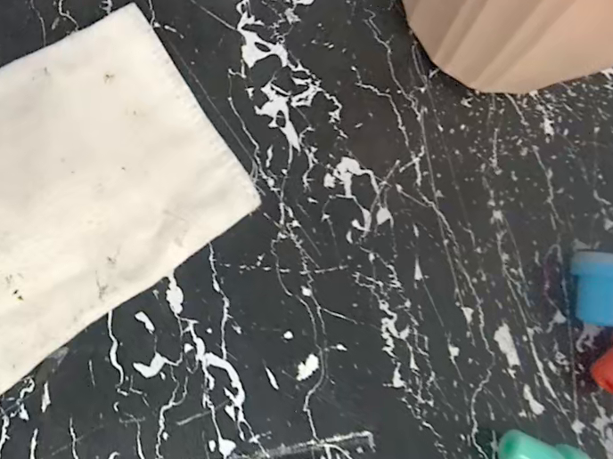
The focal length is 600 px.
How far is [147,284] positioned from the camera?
298 mm

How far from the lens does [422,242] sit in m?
0.378

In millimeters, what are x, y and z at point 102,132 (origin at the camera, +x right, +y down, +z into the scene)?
(-103, -47, 299)

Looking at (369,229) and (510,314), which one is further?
(510,314)

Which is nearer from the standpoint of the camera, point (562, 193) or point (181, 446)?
point (181, 446)

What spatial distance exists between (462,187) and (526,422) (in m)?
0.118

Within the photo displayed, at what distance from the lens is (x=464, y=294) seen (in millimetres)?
381

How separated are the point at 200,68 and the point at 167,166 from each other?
0.209 ft

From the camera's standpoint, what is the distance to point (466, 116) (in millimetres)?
411

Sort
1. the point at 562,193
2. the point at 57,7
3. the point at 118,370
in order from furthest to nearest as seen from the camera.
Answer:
1. the point at 562,193
2. the point at 57,7
3. the point at 118,370

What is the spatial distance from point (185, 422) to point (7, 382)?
89 millimetres

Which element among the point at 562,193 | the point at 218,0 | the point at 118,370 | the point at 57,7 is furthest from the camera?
the point at 562,193

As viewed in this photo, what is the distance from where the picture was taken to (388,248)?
0.367 meters

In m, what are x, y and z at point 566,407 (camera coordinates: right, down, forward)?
(0.122, 0.085, 0.392)

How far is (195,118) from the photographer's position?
12.75 inches

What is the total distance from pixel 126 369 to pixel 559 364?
23.4 centimetres

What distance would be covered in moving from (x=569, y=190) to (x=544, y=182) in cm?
1.5

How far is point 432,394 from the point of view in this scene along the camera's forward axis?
0.359 m

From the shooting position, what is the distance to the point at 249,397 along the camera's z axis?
12.36 inches

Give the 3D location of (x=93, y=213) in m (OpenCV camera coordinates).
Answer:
(-0.105, -0.007, 0.289)

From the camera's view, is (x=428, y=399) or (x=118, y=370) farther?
(x=428, y=399)

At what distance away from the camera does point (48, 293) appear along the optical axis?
0.270 metres

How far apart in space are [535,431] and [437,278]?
8.4 centimetres
